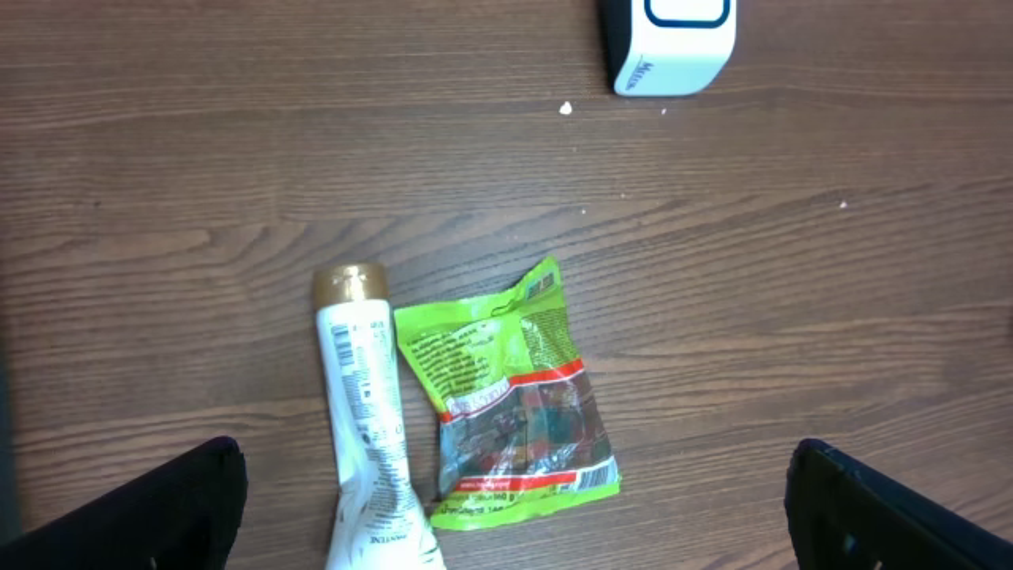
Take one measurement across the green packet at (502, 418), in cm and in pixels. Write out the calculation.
Physical span: about 15.3 cm
Edge pixels: (467, 299), (531, 516)
Span in pixels = sqrt((531 - 467)^2 + (516 - 299)^2) = 226 px
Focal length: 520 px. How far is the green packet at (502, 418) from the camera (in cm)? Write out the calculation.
Depth = focal length * physical span / span in pixels = 520 * 15.3 / 226 = 35.2 cm
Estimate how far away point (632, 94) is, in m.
0.436
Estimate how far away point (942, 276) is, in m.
0.476
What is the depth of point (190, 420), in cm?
33.4
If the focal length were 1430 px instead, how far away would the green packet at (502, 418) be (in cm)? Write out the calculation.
Depth = focal length * physical span / span in pixels = 1430 * 15.3 / 226 = 96.8 cm
